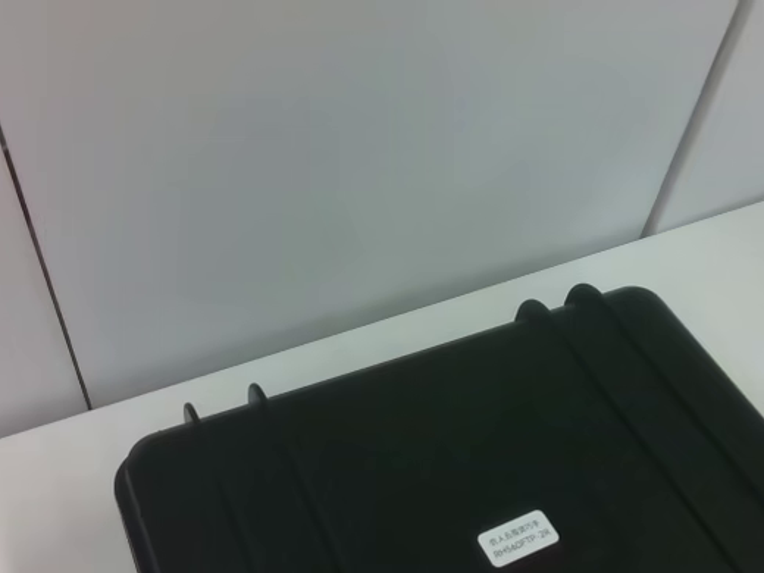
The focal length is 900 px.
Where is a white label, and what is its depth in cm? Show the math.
Position in the image: (528, 535)
Edges: (485, 553), (550, 523)
Span in pixels = √((550 - 485)² + (553 - 523)²) = 72 px
Physical span ≈ 2.9 cm
Depth = focal length · physical span / span in pixels = 900 · 2.9 / 72 = 36.2 cm
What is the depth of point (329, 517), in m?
0.35
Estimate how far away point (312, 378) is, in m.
0.53
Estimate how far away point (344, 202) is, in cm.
49.2
